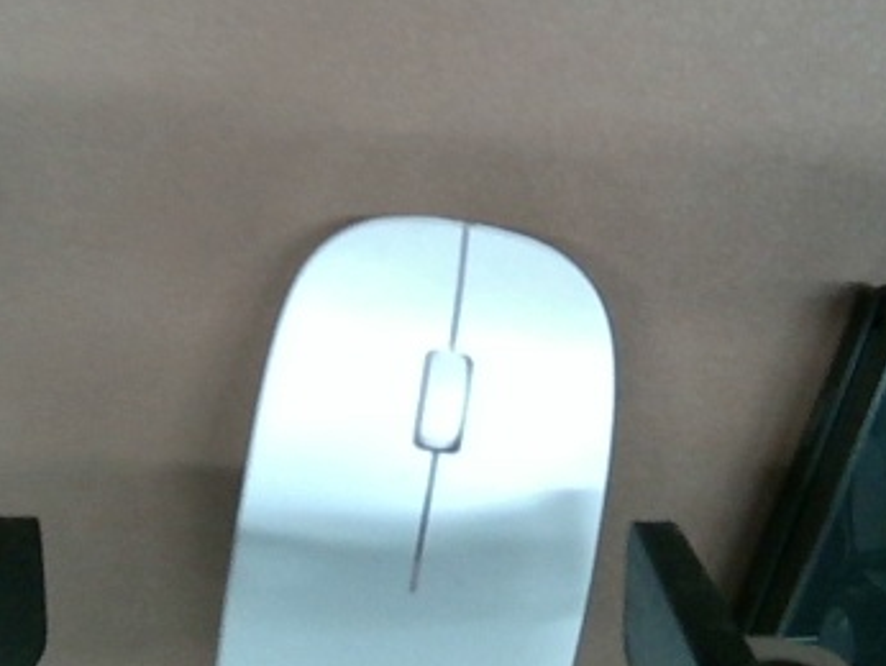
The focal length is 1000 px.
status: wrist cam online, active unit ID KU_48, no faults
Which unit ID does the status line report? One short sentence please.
The active unit ID is KU_48.
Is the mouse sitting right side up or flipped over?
It's right side up, with the scroll wheel showing.
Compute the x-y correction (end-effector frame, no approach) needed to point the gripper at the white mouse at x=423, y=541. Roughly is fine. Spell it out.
Right fourteen millimetres, up fifteen millimetres.
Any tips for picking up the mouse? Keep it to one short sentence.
Grip it gently by its two long sides and avoid pressing the buttons or wheel.
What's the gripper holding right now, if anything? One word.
Nothing
